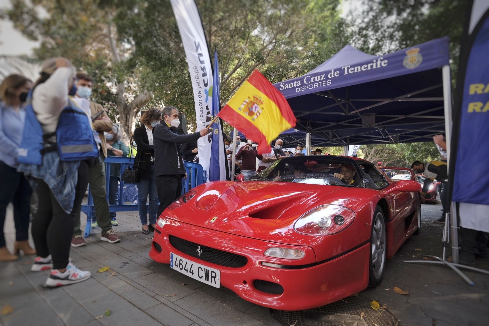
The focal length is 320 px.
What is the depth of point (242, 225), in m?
2.776
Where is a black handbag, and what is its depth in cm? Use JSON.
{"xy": [131, 172], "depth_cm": 472.8}
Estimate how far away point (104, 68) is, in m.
1.555
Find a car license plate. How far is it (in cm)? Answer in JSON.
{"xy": [195, 270], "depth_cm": 283.1}
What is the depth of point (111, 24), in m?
1.560
